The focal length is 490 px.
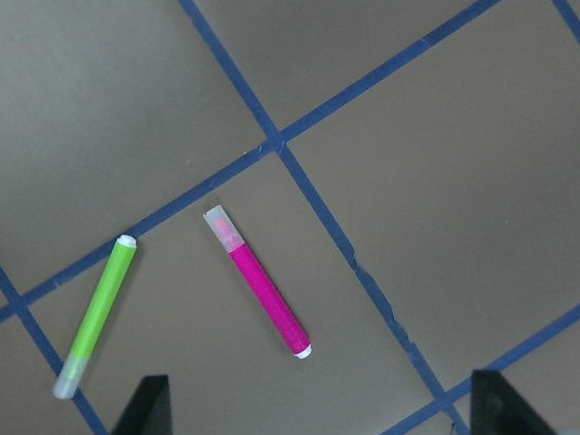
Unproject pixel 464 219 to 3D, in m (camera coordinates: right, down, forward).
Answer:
(0.135, 0.002, 0.385)

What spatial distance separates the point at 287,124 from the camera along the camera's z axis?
15.07 inches

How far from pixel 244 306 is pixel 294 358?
0.057 metres

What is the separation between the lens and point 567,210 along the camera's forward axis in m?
0.384

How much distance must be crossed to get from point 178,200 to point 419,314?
209 millimetres

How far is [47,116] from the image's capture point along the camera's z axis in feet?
1.259

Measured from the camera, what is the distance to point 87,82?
382 millimetres

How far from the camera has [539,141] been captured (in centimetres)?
38.1

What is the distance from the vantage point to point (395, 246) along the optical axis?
0.387 meters

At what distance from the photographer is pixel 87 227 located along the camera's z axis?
0.387m

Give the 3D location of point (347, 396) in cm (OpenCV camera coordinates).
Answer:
(4.5, 14.1, 39.2)

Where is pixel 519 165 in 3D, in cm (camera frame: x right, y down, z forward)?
(17.7, -4.0, 38.3)

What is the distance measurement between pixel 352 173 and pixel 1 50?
0.293 metres

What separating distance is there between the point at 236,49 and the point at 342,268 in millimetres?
189

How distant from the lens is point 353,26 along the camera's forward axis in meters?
0.379

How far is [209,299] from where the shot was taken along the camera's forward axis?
0.390m

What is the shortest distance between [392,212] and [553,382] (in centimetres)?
18.3

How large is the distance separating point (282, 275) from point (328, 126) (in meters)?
0.122
